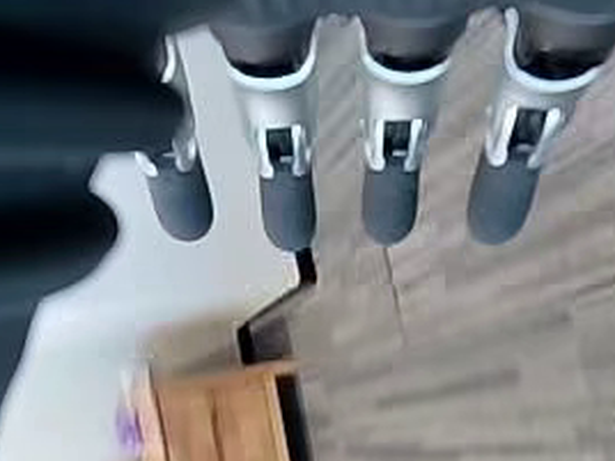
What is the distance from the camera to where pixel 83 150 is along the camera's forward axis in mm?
77

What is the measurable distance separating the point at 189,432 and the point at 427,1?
5.290 ft

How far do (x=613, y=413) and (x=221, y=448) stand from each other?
3.165 feet

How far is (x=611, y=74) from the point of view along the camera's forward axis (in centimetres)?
91.2

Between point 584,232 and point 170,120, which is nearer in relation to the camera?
point 170,120

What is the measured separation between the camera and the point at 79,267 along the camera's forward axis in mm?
88

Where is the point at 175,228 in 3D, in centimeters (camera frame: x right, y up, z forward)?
(-3.7, 0.0, 20.3)

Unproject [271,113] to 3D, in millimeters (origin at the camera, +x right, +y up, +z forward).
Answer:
(-8, 24, 159)

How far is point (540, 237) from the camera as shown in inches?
39.91

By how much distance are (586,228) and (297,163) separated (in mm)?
851

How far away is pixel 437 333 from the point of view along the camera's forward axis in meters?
1.226

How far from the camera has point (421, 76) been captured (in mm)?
152

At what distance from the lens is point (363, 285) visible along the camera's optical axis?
1.430 m

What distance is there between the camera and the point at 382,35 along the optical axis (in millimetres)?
143

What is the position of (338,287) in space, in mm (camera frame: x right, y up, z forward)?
(65, -122, 1518)

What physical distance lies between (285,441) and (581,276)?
3.458 ft

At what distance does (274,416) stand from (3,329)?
1.656 m

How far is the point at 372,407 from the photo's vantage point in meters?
1.419

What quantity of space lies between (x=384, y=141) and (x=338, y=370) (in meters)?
1.405
